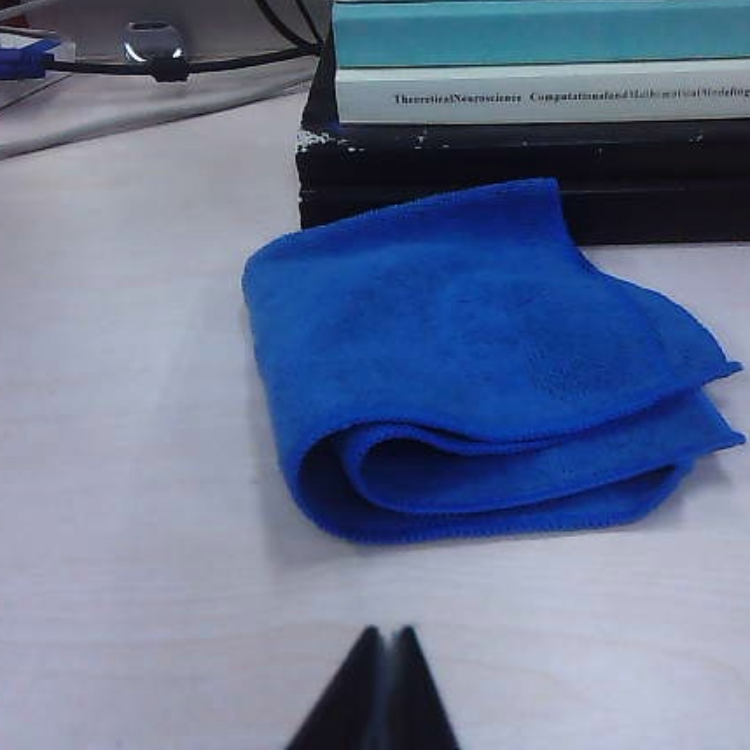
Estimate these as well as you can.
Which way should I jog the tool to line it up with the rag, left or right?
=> Right.
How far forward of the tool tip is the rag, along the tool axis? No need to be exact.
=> Approx. 18 centimetres.
